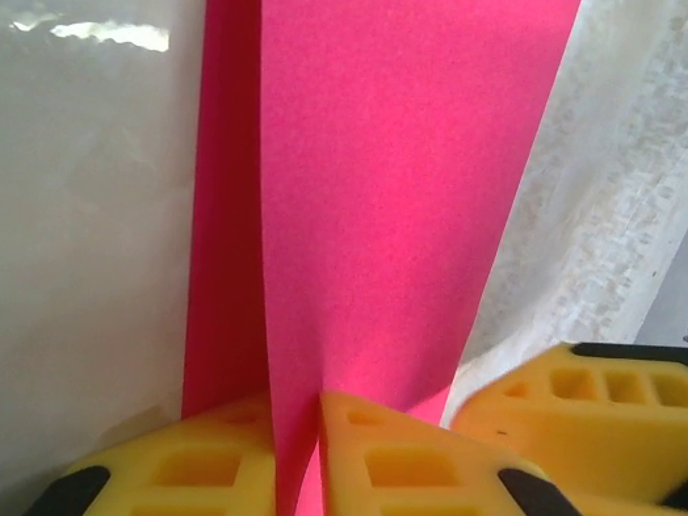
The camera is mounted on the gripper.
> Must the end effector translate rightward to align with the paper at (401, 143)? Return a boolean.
True
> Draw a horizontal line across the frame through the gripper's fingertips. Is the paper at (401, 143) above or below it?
The paper at (401, 143) appears above the gripper's fingertips in the frame.
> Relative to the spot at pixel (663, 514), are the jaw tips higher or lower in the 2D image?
The jaw tips are higher in the 2D image.
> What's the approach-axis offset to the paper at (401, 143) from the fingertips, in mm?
Around 17 millimeters forward.
